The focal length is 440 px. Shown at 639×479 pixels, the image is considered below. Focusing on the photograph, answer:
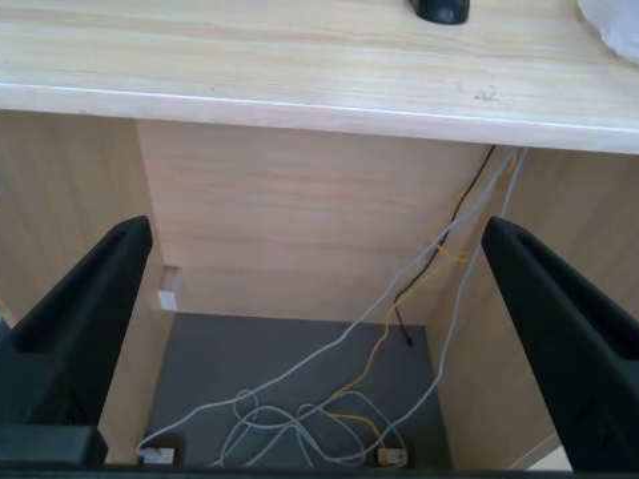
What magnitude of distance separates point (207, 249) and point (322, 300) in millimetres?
371

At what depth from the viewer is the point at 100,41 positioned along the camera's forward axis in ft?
1.053

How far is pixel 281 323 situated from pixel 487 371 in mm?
588

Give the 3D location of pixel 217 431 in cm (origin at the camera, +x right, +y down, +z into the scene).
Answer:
(-26.0, 49.3, 110.2)

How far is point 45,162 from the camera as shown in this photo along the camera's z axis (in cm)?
54.1

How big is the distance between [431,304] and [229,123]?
111.0 centimetres

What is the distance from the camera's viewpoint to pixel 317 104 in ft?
0.916

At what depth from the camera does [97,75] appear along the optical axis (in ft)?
0.922

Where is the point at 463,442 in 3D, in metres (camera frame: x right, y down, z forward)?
(0.348, 0.492, 1.081)

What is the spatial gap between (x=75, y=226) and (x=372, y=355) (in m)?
0.906

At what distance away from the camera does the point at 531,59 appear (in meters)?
0.389

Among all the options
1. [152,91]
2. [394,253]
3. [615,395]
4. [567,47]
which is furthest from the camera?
[394,253]

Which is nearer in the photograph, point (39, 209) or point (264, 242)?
point (39, 209)

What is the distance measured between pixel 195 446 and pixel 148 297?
394 mm

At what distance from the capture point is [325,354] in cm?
127.1

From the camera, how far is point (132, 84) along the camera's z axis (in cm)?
27.6

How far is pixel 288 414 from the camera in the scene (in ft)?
3.775

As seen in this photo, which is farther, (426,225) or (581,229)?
(426,225)

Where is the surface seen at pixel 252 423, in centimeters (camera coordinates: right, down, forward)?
(-17.5, 47.9, 112.5)

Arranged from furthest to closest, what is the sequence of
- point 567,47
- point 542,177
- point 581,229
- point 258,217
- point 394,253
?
point 394,253
point 258,217
point 542,177
point 581,229
point 567,47

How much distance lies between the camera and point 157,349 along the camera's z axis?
1149mm

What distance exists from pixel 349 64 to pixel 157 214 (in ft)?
2.658

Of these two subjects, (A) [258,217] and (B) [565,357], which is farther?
(A) [258,217]
